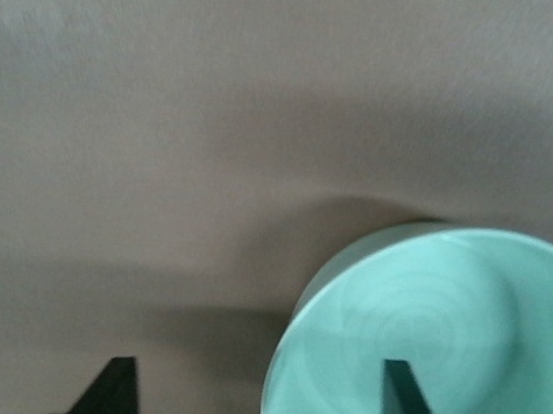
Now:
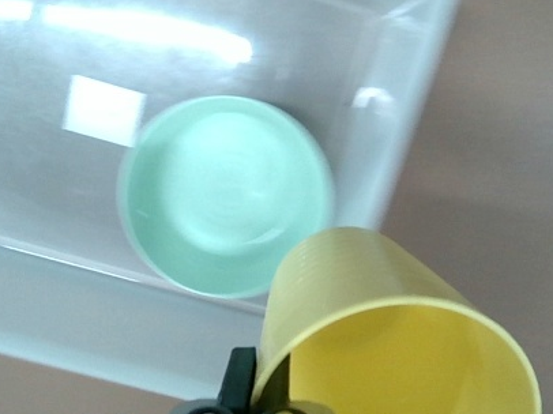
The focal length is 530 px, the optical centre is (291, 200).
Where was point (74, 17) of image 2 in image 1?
out of view
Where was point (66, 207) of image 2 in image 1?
out of view
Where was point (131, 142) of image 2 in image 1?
out of view
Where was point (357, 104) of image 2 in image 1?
out of view
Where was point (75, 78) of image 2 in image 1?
out of view
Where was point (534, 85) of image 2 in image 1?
out of view
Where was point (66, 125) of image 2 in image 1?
out of view
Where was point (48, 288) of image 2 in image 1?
out of view
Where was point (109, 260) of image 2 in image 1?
out of view
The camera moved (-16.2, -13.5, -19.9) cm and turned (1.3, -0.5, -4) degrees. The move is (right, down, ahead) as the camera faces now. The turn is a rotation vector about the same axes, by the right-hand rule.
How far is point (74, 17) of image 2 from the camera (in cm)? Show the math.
Same point in image 1: out of view, so can't triangulate
Estimated depth ≈ 31.5 cm
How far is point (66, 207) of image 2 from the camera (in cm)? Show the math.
Same point in image 1: out of view, so can't triangulate
Estimated depth ≈ 33.9 cm
